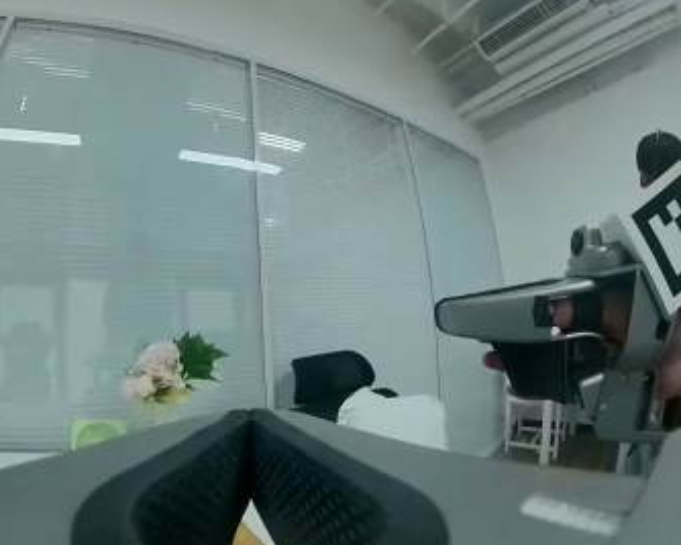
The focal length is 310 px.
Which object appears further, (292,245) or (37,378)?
(292,245)

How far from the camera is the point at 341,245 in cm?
138.5

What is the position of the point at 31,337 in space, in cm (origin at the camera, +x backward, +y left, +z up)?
(-57.2, 83.6, -19.9)

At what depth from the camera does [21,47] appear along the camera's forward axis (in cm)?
55.3

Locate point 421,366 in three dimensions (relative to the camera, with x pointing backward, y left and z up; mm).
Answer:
(-1658, -439, -497)

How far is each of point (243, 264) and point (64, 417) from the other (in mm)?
770

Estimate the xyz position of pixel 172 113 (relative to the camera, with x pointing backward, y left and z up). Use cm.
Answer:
(-94.2, 59.9, 60.3)

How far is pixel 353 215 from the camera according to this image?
146.6cm

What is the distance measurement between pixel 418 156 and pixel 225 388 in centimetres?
176.6

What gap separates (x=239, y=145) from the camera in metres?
1.118

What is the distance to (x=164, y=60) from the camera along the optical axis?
93.9 cm

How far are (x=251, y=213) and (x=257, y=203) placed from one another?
5.1cm

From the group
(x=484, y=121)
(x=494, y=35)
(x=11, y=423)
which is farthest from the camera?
(x=484, y=121)

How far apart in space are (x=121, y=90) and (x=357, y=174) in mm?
1129

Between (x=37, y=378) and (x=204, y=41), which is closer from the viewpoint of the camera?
(x=37, y=378)

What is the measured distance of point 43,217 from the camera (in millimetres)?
625

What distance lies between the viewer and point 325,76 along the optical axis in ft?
4.966

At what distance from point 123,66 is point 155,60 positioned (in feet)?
0.461

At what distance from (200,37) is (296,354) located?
1421 millimetres

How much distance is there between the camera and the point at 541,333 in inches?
7.34

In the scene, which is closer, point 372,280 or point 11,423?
point 11,423

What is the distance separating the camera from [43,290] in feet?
2.001

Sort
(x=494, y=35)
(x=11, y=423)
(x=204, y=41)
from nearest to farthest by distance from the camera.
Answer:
(x=11, y=423) → (x=204, y=41) → (x=494, y=35)
